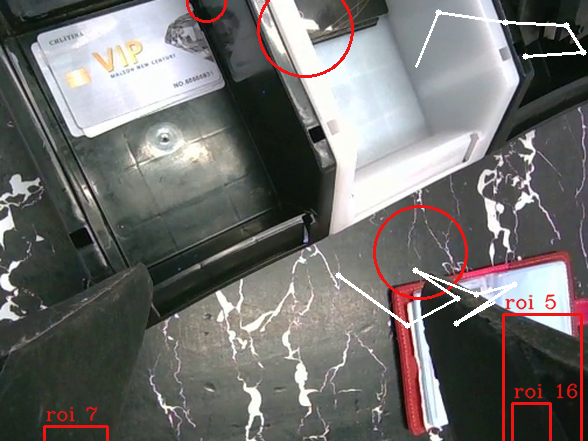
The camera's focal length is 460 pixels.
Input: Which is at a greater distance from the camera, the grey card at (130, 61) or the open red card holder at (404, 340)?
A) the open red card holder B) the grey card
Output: A
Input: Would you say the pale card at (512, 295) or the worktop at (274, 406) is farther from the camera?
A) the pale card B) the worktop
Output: A
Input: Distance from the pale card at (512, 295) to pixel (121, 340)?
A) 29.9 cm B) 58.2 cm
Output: A
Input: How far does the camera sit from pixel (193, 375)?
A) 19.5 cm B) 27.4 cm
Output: B
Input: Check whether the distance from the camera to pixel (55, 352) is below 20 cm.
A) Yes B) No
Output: A
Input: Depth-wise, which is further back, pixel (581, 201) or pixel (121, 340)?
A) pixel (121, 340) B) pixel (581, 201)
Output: B
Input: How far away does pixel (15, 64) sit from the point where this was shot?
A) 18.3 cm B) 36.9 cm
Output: A
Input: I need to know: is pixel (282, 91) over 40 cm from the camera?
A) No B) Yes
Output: A
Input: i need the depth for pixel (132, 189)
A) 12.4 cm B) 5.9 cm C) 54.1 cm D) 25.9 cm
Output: D
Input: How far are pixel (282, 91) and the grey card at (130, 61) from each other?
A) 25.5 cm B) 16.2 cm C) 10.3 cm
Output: C
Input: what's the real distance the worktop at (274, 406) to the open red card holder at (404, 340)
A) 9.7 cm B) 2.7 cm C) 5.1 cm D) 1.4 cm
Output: A
